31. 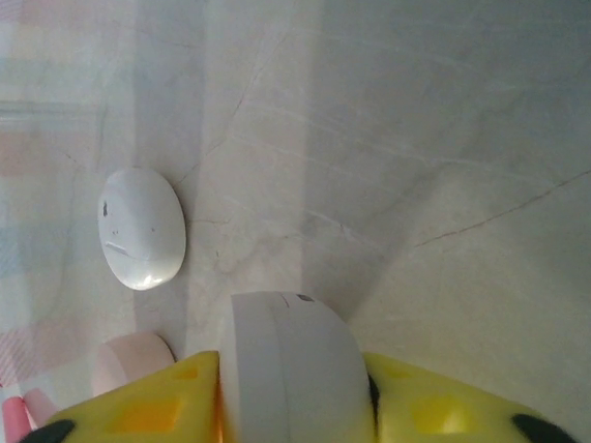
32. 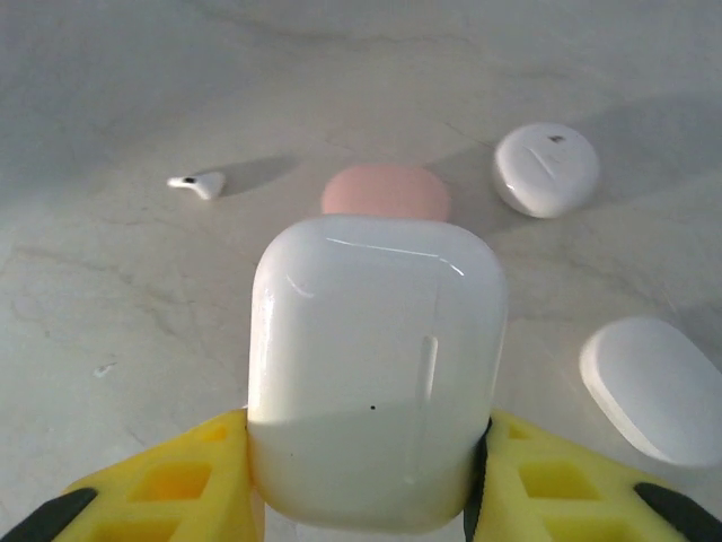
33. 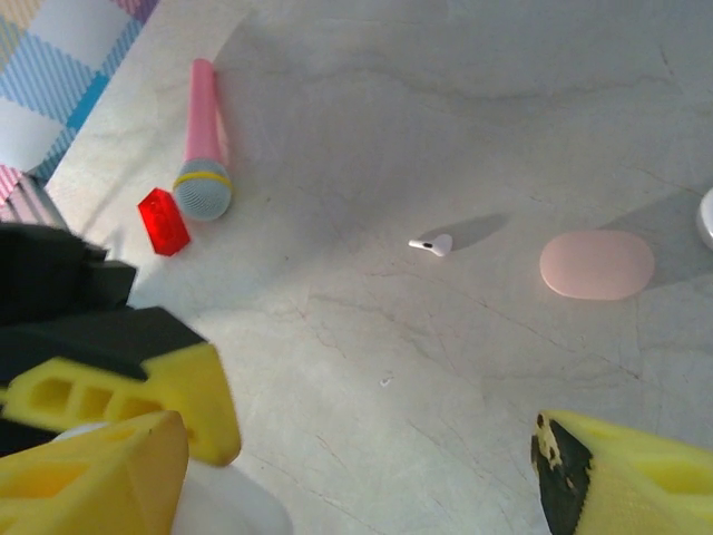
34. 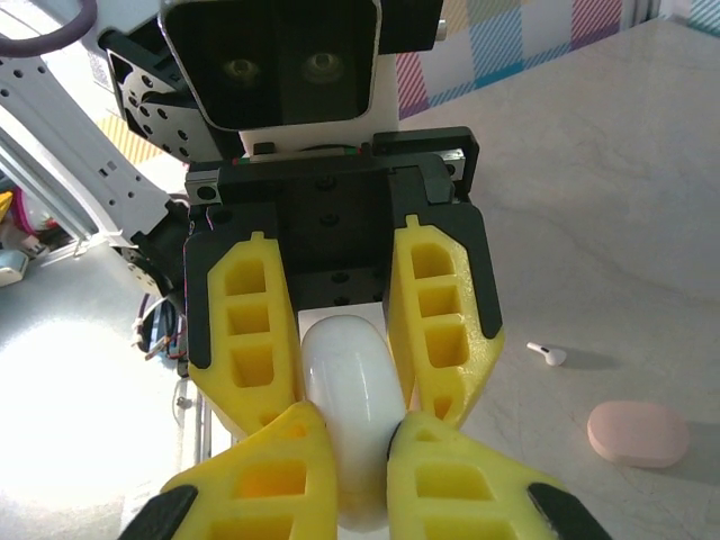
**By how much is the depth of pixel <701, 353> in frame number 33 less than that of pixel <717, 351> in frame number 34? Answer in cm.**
9.6

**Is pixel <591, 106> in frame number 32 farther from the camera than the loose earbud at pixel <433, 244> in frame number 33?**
No.

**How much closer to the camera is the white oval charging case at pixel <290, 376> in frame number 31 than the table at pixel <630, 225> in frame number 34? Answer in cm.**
37.5

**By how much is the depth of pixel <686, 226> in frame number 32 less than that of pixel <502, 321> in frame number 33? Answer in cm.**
8.2

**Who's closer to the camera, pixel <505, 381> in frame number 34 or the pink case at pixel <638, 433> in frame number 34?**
pink case at pixel <638, 433> in frame number 34

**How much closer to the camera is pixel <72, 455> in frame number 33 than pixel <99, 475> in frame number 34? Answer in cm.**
37.1

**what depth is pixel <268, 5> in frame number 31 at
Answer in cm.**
11.2

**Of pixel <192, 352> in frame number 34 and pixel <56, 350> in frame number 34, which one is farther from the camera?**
pixel <56, 350> in frame number 34

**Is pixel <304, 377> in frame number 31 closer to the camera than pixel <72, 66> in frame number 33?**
Yes.

